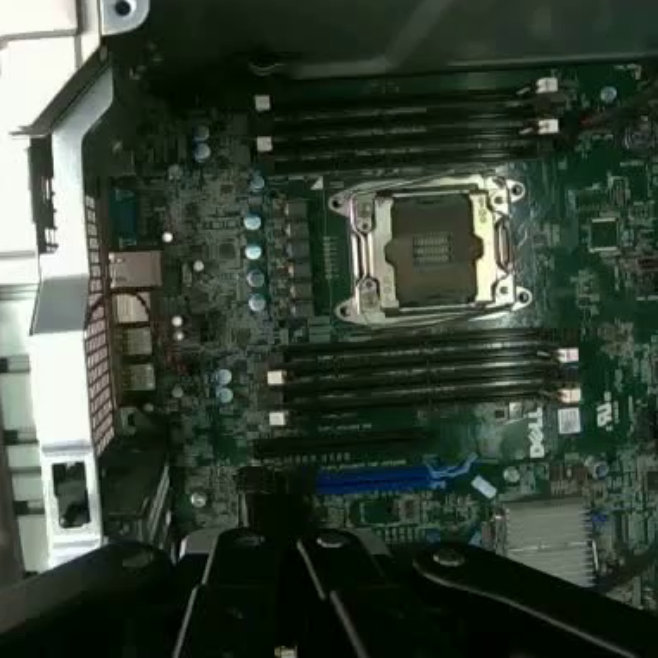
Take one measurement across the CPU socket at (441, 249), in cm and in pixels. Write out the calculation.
Real size ≈ 8.4 cm
Edge pixels: (351, 256), (511, 245)
Size in pixels = √((511 − 351)² + (256 − 245)²) = 160 px
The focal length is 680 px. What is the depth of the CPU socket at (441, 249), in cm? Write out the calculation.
Distance from the camera = focal length × real size ÷ size in pixels = 680 × 8.4 ÷ 160 = 35.7 cm
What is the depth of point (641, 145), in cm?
35.2
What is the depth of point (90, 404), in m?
0.207
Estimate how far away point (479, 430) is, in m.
0.359
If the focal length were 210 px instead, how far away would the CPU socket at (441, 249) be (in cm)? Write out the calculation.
Distance from the camera = focal length × real size ÷ size in pixels = 210 × 8.4 ÷ 160 = 11.0 cm
